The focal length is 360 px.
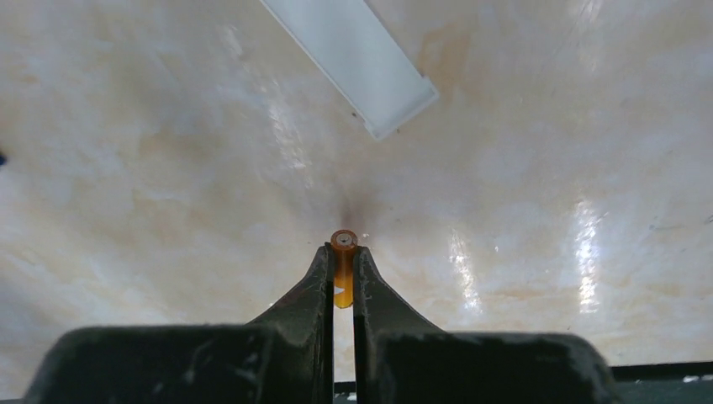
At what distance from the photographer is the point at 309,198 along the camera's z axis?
15.2 centimetres

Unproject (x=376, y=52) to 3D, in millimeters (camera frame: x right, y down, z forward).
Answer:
(6, -48, 115)

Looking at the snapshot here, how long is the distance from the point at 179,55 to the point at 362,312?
0.347 ft

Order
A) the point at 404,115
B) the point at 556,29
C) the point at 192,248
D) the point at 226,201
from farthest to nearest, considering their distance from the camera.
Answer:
1. the point at 192,248
2. the point at 226,201
3. the point at 404,115
4. the point at 556,29

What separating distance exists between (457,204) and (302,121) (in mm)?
68

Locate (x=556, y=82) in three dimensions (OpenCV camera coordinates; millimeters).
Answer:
(63, -38, 113)

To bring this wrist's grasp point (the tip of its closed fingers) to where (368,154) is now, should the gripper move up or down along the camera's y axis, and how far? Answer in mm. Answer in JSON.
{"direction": "up", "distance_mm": 39}

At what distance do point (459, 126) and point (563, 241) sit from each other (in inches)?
2.69

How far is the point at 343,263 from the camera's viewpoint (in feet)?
0.40

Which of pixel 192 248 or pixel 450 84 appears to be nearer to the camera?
pixel 450 84

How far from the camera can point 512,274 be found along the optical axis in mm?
161

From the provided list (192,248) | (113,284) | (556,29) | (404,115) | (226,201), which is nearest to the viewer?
(556,29)

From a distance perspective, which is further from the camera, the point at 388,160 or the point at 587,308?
the point at 587,308

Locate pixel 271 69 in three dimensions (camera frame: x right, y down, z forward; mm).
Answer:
(-29, -46, 122)

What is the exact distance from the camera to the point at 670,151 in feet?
0.40

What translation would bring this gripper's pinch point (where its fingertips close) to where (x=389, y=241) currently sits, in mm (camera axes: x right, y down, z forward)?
(18, -4, 10)

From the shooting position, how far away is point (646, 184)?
12.9 centimetres

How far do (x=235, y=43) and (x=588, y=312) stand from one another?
188 mm

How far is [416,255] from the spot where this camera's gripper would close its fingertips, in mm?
33

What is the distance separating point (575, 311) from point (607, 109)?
0.327ft

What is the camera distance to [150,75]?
129 mm

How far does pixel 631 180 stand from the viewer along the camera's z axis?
0.13 m

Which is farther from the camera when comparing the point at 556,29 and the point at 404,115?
the point at 404,115

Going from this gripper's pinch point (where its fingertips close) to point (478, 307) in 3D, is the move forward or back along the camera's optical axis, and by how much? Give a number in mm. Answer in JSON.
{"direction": "forward", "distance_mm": 27}

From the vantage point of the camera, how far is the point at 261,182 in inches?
5.90

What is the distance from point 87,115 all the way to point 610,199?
0.20 m

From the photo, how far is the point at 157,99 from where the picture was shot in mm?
134
